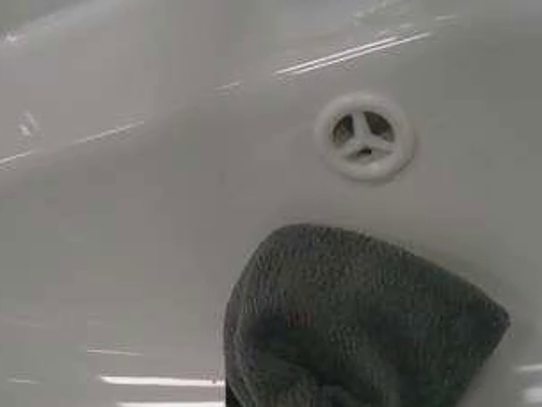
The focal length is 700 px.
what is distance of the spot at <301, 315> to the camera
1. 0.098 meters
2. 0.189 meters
2. 0.189 meters
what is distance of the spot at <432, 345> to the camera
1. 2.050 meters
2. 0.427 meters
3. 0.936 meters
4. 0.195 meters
4. 0.195 meters
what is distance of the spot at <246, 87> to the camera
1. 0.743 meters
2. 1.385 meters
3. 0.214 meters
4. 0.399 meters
3. 0.214 meters
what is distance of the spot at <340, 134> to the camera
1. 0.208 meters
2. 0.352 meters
1. 0.208 meters
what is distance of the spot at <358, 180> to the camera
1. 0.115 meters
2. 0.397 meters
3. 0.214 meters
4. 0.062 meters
3. 0.214 meters
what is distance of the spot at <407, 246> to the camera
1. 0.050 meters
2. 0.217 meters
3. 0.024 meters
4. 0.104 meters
2. 0.217 meters
